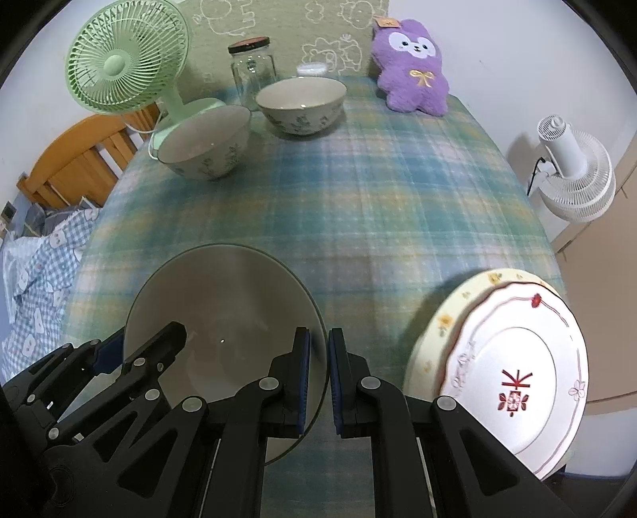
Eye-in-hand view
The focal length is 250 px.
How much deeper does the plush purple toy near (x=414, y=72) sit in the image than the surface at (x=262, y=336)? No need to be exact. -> Taking the surface at (x=262, y=336) as the reference, the plush purple toy near (x=414, y=72) is farther away by 13 centimetres.
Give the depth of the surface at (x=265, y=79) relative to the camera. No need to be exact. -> From the look of it, the surface at (x=265, y=79) is 31 centimetres from the camera.
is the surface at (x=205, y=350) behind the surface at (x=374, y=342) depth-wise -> No.
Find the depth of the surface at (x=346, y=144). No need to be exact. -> The estimated depth of the surface at (x=346, y=144) from the camera is 30 centimetres.
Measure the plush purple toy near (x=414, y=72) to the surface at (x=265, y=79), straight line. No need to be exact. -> The surface at (x=265, y=79) lies at a distance from the plush purple toy near (x=414, y=72) of about 25 centimetres.
